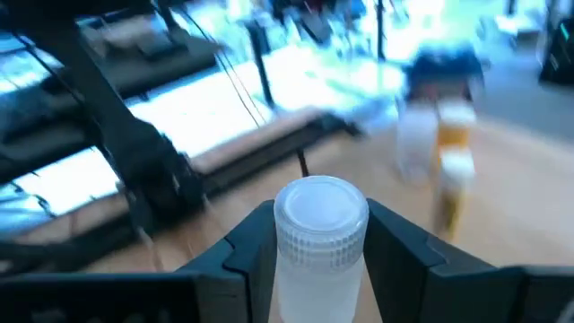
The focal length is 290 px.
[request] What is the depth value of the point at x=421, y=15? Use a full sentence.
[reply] The distance from the camera to the point at x=421, y=15 comes out to 3659 mm.
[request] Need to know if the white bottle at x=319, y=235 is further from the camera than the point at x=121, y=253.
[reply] no
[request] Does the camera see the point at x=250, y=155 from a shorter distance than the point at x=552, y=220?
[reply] no
